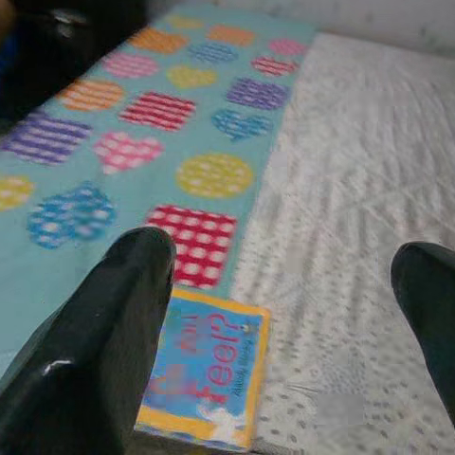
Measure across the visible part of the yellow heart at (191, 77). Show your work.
Real size ≈ 11.6 cm
Opposite edges: (168, 77), (216, 77)
Size in the image = 216 - 168 = 48 px
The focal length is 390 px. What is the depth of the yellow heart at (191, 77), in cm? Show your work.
Distance from the camera = focal length · real size / size in the image = 390 · 11.6 / 48 = 94.2 cm
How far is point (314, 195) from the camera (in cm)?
65.8
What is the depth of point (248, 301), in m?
0.489
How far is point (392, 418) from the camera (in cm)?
40.3
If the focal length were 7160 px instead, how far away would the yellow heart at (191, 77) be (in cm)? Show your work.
Distance from the camera = focal length · real size / size in the image = 7160 · 11.6 / 48 = 1730.3 cm
